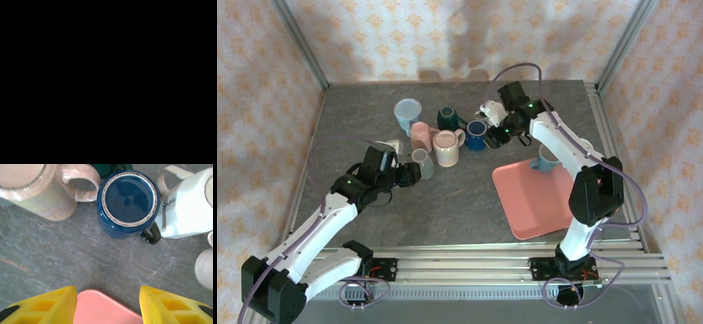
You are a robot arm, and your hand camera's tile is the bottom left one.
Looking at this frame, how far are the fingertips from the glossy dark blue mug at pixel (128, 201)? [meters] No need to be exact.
0.11 m.
